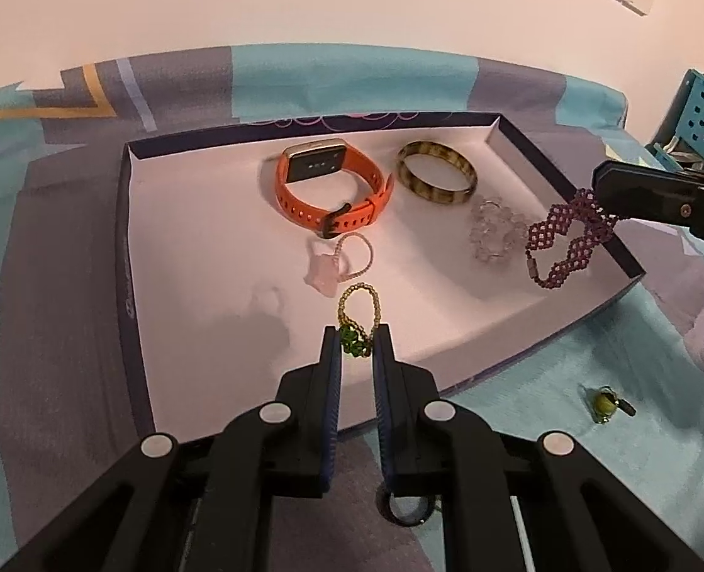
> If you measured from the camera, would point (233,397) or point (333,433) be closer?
Between point (233,397) and point (333,433), the one that comes first in depth is point (333,433).
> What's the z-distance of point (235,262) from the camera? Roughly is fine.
Along the camera's viewing axis, point (235,262) is 192 millimetres out.
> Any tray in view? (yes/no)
Yes.
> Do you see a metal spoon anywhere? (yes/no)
No.
